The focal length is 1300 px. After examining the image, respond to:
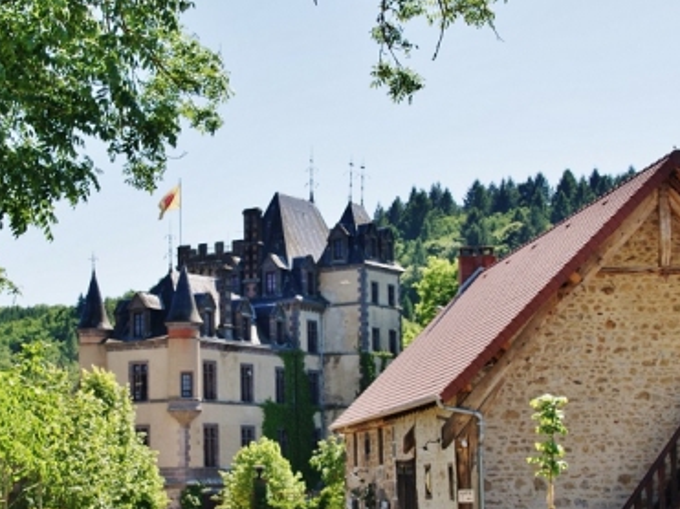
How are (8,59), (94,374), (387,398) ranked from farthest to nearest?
(94,374) > (387,398) > (8,59)

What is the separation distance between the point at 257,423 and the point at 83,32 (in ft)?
184

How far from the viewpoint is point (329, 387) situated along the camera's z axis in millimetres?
69759

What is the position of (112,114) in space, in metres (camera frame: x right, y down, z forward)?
(-2.07, -1.27, 11.78)

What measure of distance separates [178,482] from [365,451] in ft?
113

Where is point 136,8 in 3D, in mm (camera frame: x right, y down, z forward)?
(-1798, -2177, 11490)

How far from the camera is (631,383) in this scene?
20.0m

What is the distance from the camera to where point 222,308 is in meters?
65.0

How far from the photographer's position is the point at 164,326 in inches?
2458

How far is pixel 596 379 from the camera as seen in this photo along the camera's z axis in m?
19.9

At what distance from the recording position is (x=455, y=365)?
1993cm

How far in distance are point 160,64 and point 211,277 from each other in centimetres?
5589

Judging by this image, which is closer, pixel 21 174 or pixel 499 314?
pixel 21 174

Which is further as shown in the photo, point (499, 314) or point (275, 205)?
point (275, 205)

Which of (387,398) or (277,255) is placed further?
(277,255)

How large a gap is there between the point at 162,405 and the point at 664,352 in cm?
4409

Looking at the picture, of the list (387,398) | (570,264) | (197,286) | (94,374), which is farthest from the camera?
(197,286)

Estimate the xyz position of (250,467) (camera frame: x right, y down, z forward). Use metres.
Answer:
(-3.44, 8.18, 49.59)

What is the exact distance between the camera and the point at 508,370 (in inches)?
763

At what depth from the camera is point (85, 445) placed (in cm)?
2908

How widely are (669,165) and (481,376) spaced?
4.19 metres

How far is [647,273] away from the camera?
20.3 meters

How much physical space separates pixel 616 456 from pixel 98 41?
39.4ft
